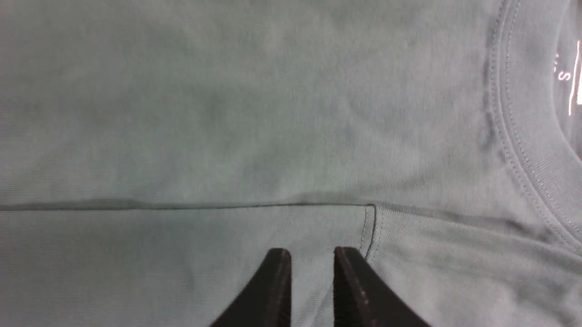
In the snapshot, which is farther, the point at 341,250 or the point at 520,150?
the point at 520,150

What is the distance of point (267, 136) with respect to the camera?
0.541ft

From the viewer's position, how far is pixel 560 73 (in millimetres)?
166

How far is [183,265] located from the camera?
171 mm

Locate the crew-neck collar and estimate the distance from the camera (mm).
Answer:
(523,136), 167 mm

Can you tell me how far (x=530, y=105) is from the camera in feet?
0.545

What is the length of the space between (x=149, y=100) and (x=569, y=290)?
0.196 metres

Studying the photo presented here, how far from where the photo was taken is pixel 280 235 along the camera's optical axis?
17.0 cm

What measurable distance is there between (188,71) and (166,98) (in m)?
0.014

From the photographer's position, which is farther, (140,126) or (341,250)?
(140,126)

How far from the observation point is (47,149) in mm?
160

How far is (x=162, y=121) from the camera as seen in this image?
0.161 m

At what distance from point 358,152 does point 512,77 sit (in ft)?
0.222

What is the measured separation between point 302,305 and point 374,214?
0.050 metres

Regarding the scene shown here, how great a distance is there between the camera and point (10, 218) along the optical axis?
0.163 metres

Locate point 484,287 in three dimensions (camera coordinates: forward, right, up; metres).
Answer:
(0.179, 0.080, -0.050)

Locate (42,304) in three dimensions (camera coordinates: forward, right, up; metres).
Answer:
(0.169, -0.105, -0.055)

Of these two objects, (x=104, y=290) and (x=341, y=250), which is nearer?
(x=341, y=250)
